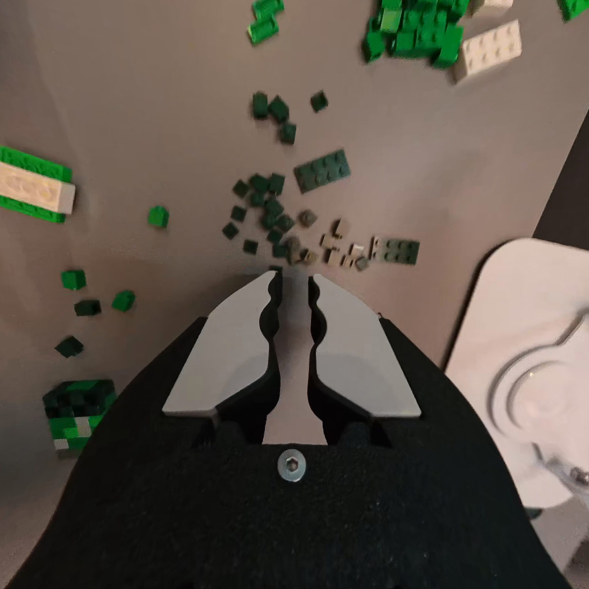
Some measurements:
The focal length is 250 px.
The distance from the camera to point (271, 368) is 7.4 cm.
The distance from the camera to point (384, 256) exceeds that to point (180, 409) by 10.5 cm.
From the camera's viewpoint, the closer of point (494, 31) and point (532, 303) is point (494, 31).
